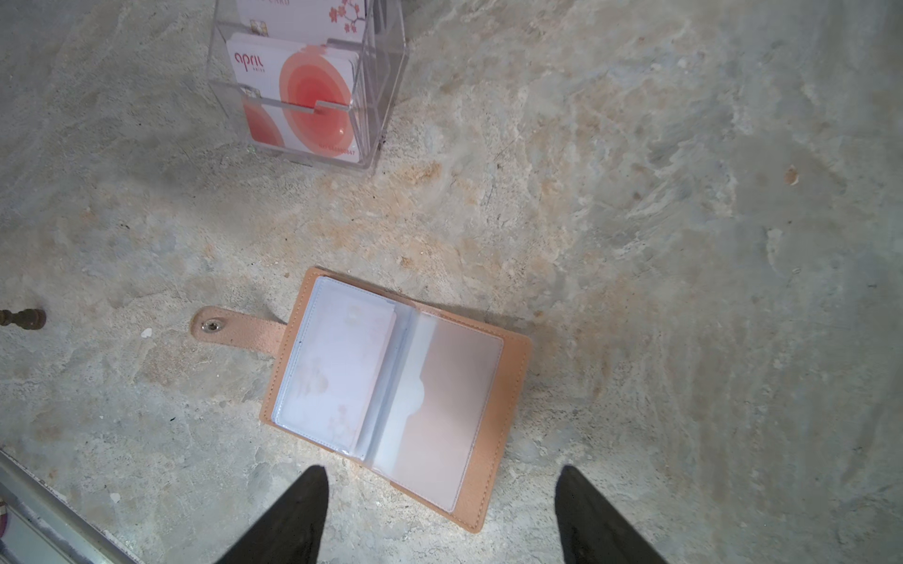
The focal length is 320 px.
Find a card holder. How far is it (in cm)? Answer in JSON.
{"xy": [396, 382], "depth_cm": 21.2}
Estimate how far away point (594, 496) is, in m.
0.078
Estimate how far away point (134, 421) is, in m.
0.235
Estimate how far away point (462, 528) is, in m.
0.198
